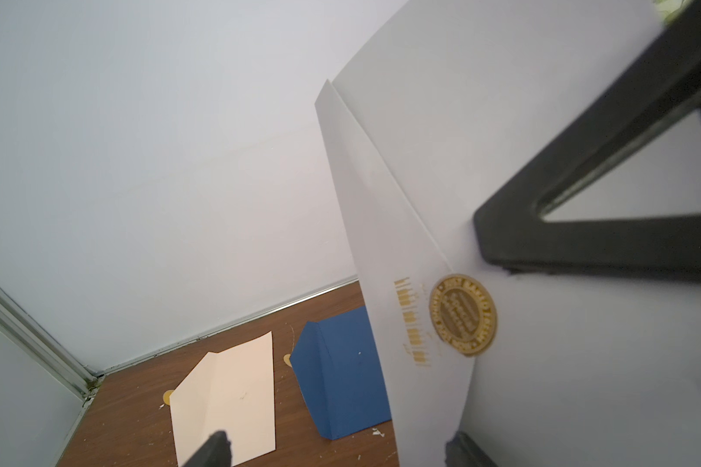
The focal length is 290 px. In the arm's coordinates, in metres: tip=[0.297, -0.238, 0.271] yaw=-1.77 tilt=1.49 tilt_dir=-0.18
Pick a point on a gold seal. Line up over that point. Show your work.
Gold seal: at (462, 315)
Where the gripper would land: below the picture
Error right in the picture: about 0.044 m
Error up in the picture: about 0.010 m
Picture right, in the arm's axes = (cos(yaw), sin(yaw)) = (cos(-1.77), sin(-1.77)) = (-0.198, -0.980)
Picture up, in the arm's axes = (-sin(yaw), cos(yaw)) = (0.980, -0.198)
Move = error right * picture right + error up * picture up = 0.044 * (-0.198, -0.980) + 0.010 * (0.980, -0.198) = (0.001, -0.045) m
New position = tip + move = (0.297, -0.238) + (0.001, -0.045) = (0.298, -0.283) m
Distance to move = sqrt(0.001^2 + (-0.045)^2) = 0.045 m
Lined up already (within 0.02 m)? 0.045 >= 0.02, so no
